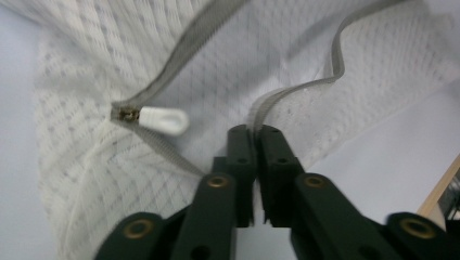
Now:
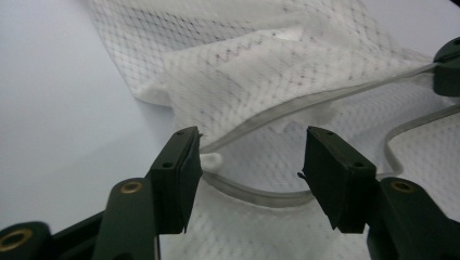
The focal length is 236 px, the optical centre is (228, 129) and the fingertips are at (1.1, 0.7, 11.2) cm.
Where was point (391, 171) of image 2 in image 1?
[331, 75]
